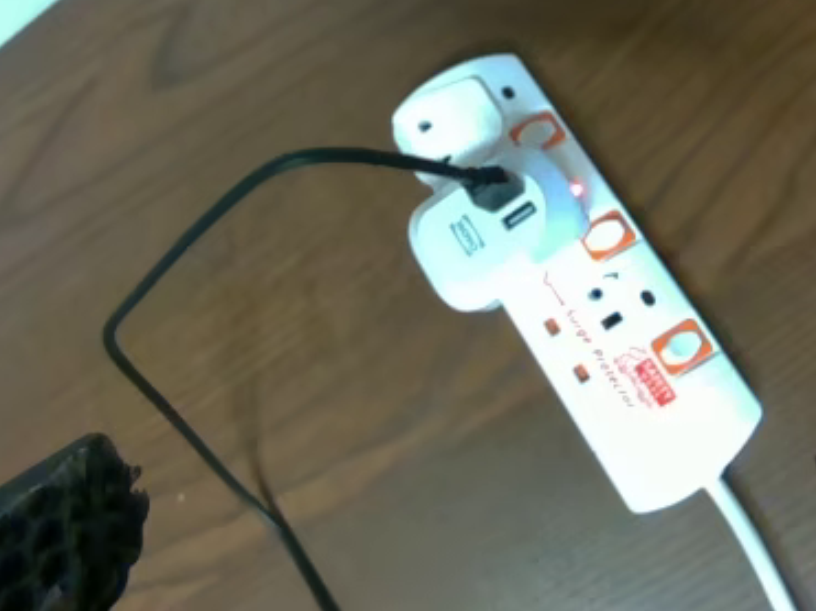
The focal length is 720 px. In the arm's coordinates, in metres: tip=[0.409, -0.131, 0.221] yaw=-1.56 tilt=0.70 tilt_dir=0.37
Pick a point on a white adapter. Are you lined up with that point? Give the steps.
White adapter: at (528, 245)
Where the gripper would land if lowered straight down: (609, 411)
Gap right in the picture ≈ -0.025 m
Gap up in the picture ≈ 0.063 m
Picture right, in the arm's axes = (cos(yaw), sin(yaw)) = (cos(-1.56), sin(-1.56)) = (0.011, -1.000)
Picture up, in the arm's axes = (-sin(yaw), cos(yaw)) = (1.000, 0.011)
Move = gap right × picture right + gap up × picture up = -0.025 × (0.011, -1.000) + 0.063 × (1.000, 0.011) = (0.063, 0.026) m
Goal = tip + move = (0.409, -0.131) + (0.063, 0.026) = (0.472, -0.105) m
Distance to move = √(0.063² + 0.026²) = 0.068 m
Lined up (within 0.02 m)? 0.068 ≥ 0.02, so no
